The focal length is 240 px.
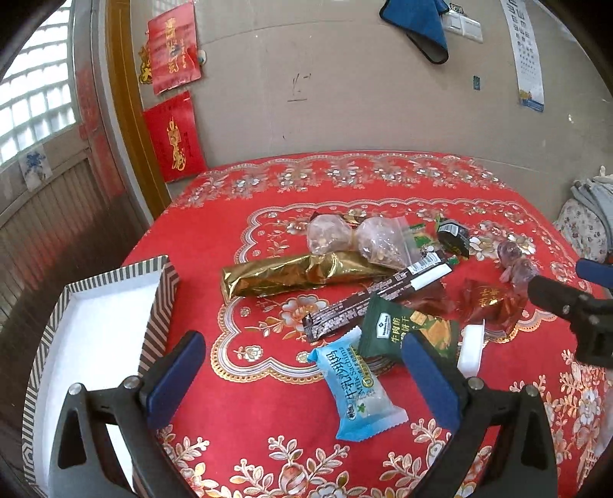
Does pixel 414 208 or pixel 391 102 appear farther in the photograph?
pixel 391 102

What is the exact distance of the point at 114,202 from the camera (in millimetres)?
481

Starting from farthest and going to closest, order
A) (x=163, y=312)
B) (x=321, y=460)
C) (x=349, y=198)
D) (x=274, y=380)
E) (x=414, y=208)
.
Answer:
(x=349, y=198)
(x=414, y=208)
(x=163, y=312)
(x=274, y=380)
(x=321, y=460)

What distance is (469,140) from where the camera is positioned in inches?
20.97

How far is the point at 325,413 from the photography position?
14.6 centimetres

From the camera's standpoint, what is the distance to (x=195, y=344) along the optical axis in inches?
3.80

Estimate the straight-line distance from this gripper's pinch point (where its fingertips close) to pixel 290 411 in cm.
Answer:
7.6

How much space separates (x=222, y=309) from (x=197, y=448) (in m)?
0.14

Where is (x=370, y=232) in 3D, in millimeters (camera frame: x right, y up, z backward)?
(66, 31, -222)

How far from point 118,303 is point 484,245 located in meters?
0.51

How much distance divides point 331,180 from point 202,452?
0.46 metres

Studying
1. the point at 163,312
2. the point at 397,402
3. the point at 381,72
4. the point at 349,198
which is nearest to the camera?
the point at 397,402

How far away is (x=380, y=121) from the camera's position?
537mm

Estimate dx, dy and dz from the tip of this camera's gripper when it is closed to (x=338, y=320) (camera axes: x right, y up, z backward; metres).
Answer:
(0.030, -0.012, -0.060)

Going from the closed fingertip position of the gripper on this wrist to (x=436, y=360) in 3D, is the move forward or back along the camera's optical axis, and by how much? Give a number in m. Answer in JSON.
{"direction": "back", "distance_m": 0.056}

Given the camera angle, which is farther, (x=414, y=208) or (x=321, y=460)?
(x=414, y=208)

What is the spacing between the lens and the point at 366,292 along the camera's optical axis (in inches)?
7.66

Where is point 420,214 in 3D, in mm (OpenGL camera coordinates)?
(181, 77, -326)

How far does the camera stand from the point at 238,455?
122mm

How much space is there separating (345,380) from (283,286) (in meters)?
0.11

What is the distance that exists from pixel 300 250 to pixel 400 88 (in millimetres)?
562

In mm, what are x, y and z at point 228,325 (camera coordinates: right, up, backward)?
(-71, -59, -213)

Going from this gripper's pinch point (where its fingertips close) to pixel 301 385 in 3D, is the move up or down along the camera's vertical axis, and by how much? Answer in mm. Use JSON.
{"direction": "down", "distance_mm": 59}

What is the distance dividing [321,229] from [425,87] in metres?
0.60

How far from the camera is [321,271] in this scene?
0.23 meters

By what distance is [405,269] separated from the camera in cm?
19.4

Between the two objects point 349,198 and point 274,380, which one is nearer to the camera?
point 274,380
